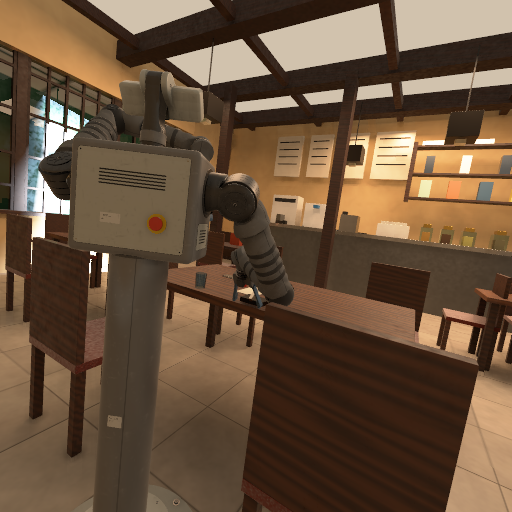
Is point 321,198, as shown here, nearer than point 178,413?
No

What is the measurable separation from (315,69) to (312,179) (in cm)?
256.8

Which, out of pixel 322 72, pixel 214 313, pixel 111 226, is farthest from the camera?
pixel 322 72

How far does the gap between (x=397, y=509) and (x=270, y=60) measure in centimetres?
528.4

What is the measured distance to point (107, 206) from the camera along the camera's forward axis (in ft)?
2.183

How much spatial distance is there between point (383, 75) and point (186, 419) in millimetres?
5159

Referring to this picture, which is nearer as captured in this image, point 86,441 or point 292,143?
point 86,441

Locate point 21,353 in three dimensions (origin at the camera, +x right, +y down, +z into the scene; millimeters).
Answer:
(-1713, 712, 2024)

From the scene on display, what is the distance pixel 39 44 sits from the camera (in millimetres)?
3879

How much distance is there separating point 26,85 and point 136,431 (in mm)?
5153

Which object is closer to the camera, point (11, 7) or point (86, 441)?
point (86, 441)

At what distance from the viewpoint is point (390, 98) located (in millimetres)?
5452

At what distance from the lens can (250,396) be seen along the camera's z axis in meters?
1.865

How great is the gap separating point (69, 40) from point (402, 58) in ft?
16.387

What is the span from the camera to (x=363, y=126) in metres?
6.312

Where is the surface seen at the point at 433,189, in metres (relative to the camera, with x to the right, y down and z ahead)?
(3.645, -1.366, 5.688)

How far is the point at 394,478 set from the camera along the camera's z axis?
0.575m

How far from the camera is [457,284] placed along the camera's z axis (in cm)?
452.4

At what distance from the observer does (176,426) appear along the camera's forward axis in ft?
4.983

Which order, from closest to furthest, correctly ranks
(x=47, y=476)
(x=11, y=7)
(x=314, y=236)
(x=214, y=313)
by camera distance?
1. (x=47, y=476)
2. (x=214, y=313)
3. (x=11, y=7)
4. (x=314, y=236)

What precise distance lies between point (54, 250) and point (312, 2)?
144.57 inches

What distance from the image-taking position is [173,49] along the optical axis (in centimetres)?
429.4

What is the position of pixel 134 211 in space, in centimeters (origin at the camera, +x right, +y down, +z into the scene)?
(-29.1, -10.7, 66.3)
